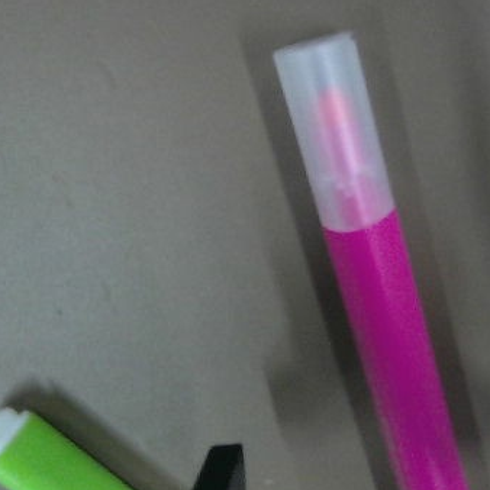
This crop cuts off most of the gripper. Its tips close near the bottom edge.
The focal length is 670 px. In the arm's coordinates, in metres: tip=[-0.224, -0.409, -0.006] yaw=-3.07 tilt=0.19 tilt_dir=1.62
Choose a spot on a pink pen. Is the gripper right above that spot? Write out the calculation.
Pink pen: at (393, 361)
Spot straight below the gripper: (394, 471)
Error right in the image ≈ -0.001 m
Error up in the image ≈ 0.033 m
Image right, in the arm's axes = (cos(yaw), sin(yaw)) = (cos(-3.07), sin(-3.07)) = (-0.997, -0.072)
Image up, in the arm's axes = (-sin(yaw), cos(yaw)) = (0.072, -0.997)
Move = error right * image right + error up * image up = -0.001 * (-0.997, -0.072) + 0.033 * (0.072, -0.997) = (0.003, -0.033) m
New position = tip + move = (-0.224, -0.409) + (0.003, -0.033) = (-0.221, -0.442) m
Distance to move = sqrt(0.003^2 + (-0.033)^2) = 0.033 m
Lined up (within 0.02 m)? 0.033 >= 0.02, so no
